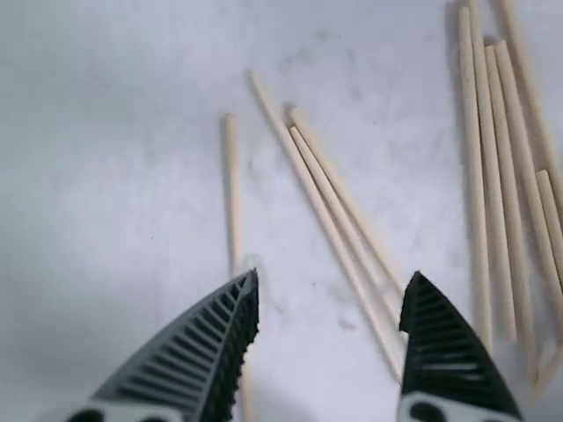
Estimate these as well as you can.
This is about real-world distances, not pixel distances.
how far away is the spot at pixel (167, 209) from the spot at pixel (466, 403)
It's about 15.7 cm.

how far away is the spot at pixel (332, 385) from the spot at pixel (329, 207)
It's about 11.3 cm.

how far away is the spot at pixel (69, 298) from the spot at pixel (496, 118)
It's about 23.7 cm.

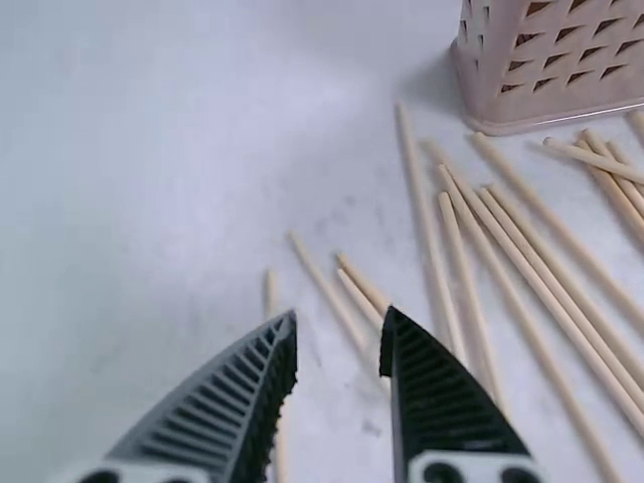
how far away is the spot at pixel (326, 433) from the spot at pixel (169, 153)
It's about 15.9 cm.

how far away is the spot at pixel (348, 210) from the spot at pixel (159, 248)
It's about 9.5 cm.

how far away is the spot at pixel (572, 285) from the spot at pixel (527, 59)
It's about 9.6 cm.

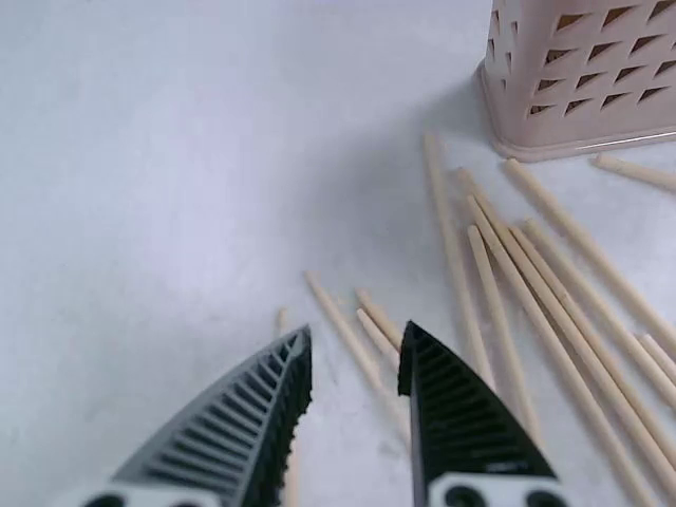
how far away is the spot at pixel (185, 289) from the spot at pixel (485, 353)
It's about 13.1 cm.

how far away is the spot at pixel (594, 207) from the spot at pixel (488, 320)
It's about 6.8 cm.

how far away is the spot at pixel (266, 398) from the spot at pixel (558, 191)
It's about 16.4 cm.

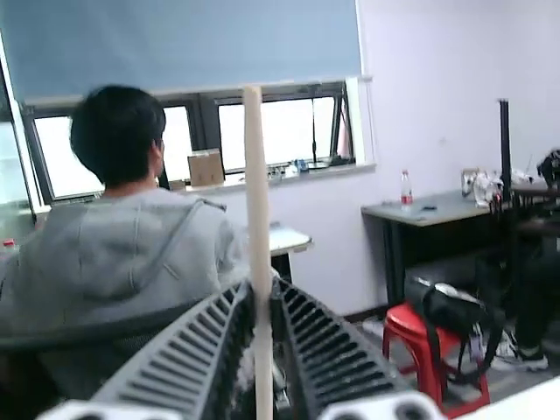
how far away is the spot at pixel (259, 270) from the spot at pixel (412, 300)
It's about 174.6 cm.

how far away is the spot at pixel (206, 251) from the spot at pixel (179, 80)
It's about 167.8 cm.

how far away is the spot at pixel (516, 33) from the spot at pixel (57, 293)
It's about 345.9 cm.

